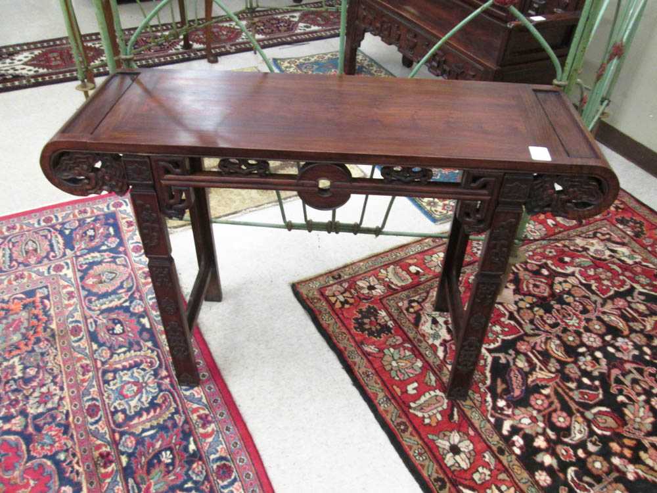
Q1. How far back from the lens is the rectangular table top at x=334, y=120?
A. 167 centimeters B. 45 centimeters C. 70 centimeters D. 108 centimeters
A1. A. 167 centimeters

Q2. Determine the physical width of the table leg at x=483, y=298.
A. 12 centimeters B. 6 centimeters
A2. B. 6 centimeters

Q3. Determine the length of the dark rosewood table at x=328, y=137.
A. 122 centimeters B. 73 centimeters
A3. A. 122 centimeters

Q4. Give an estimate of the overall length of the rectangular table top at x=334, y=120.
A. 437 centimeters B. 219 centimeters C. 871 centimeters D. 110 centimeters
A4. D. 110 centimeters

